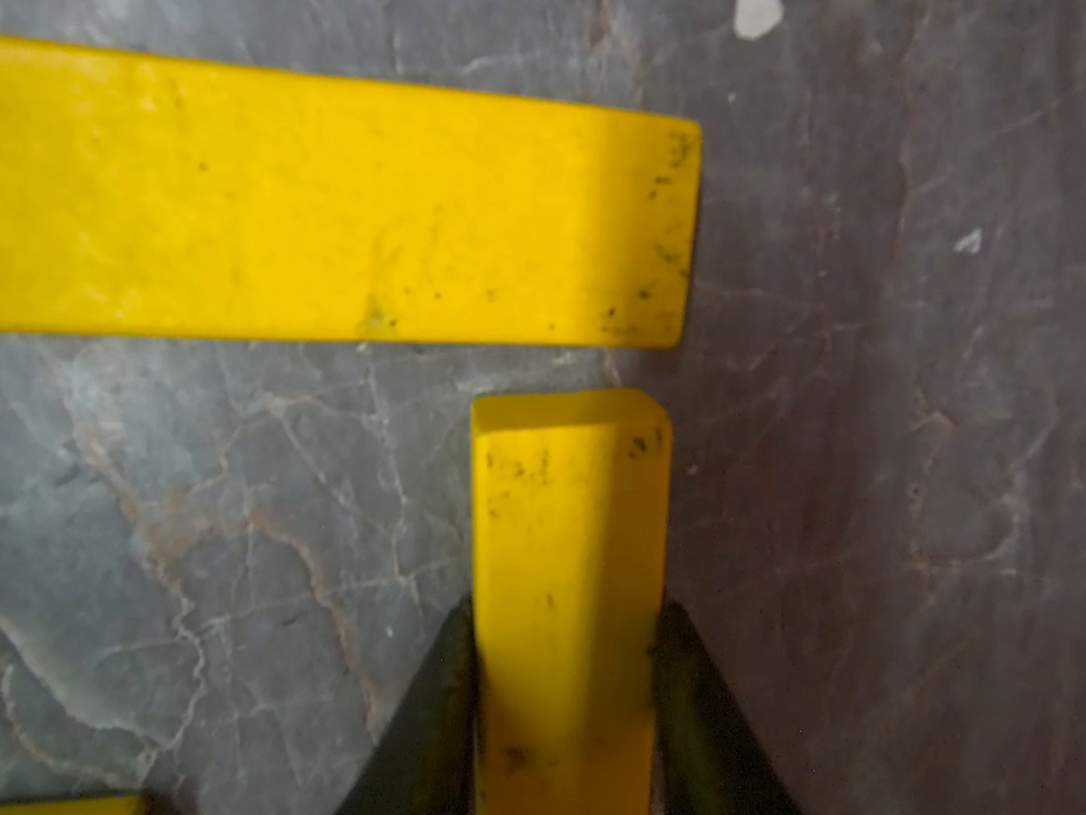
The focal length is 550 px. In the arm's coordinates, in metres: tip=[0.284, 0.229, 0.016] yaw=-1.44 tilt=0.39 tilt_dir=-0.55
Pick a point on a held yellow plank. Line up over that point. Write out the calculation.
Held yellow plank: at (571, 494)
Going straight down, the gripper lands at: (560, 642)
Error right in the picture: about -0.001 m
Error up in the picture: about 0.028 m
Picture right, in the arm's axes = (cos(yaw), sin(yaw)) = (cos(-1.44), sin(-1.44)) = (0.130, -0.991)
Picture up, in the arm's axes = (-sin(yaw), cos(yaw)) = (0.991, 0.130)
Move = error right * picture right + error up * picture up = -0.001 * (0.130, -0.991) + 0.028 * (0.991, 0.130) = (0.028, 0.005) m
Goal = tip + move = (0.284, 0.229) + (0.028, 0.005) = (0.312, 0.234) m
Length of the move = sqrt(0.028^2 + 0.005^2) = 0.028 m
Lined up to begin with (within 0.02 m)? 0.028 >= 0.02, so no
